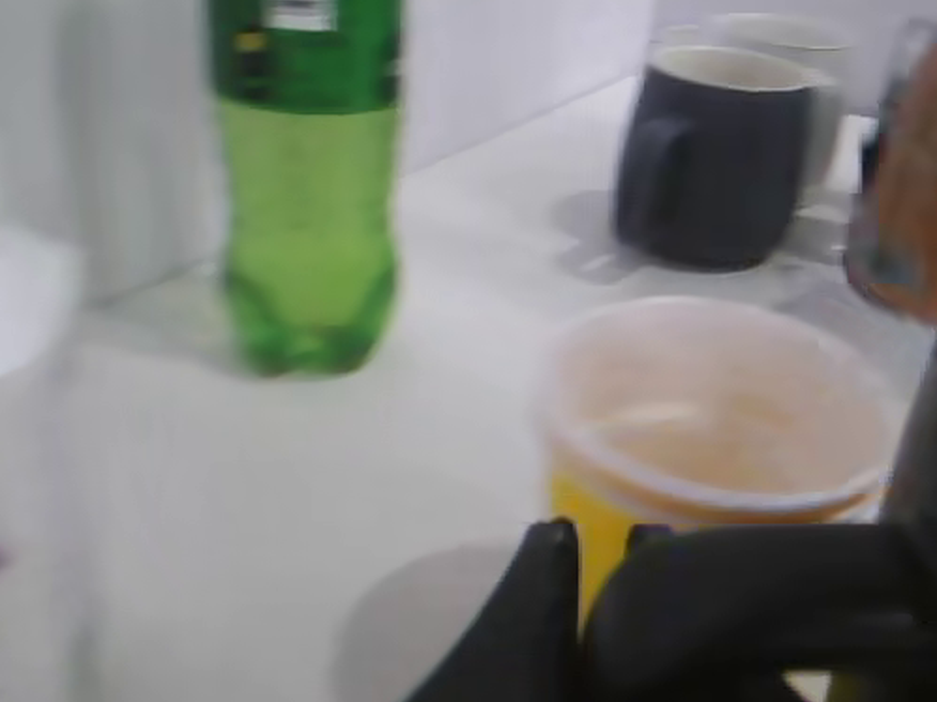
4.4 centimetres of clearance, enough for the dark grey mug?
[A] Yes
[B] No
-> [B] No
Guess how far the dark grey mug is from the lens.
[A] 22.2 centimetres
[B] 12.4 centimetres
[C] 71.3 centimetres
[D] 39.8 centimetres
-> [D] 39.8 centimetres
